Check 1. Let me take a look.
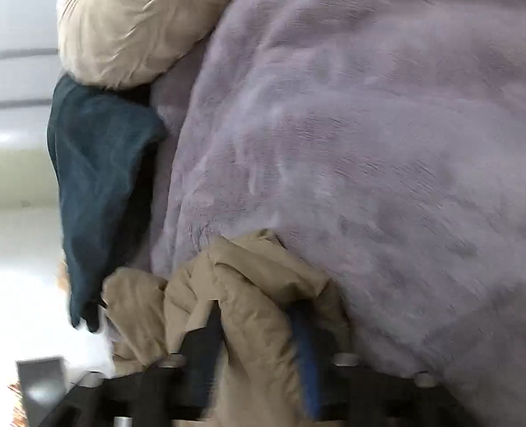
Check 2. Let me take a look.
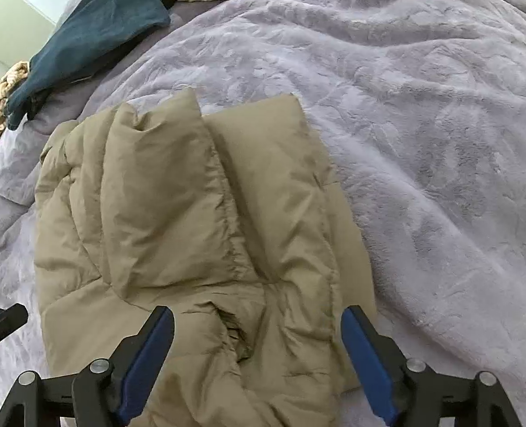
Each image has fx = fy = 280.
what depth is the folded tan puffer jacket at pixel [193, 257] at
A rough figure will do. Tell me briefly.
16 cm, roughly.
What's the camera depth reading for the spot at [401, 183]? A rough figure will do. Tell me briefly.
Somewhere near 20 cm.
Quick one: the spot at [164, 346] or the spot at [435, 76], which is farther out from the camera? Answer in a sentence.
The spot at [435, 76] is farther.
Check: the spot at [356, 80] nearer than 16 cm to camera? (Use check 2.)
no
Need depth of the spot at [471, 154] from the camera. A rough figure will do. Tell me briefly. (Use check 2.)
16 cm.
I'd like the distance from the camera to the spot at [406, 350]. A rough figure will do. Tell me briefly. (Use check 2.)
Maybe 15 cm.
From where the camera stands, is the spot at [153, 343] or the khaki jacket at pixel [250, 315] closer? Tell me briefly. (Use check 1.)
the khaki jacket at pixel [250, 315]
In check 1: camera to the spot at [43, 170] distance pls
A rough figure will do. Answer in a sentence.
Its depth is about 180 cm.
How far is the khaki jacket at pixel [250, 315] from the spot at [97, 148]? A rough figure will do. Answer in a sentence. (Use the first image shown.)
They're about 30 cm apart.
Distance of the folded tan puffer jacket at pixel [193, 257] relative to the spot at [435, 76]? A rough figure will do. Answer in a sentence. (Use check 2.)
It comes to 24 cm.
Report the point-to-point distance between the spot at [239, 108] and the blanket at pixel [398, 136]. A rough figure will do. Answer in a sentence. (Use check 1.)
That's roughly 11 cm.
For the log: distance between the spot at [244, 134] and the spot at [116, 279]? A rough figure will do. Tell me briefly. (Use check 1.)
19 cm or so.
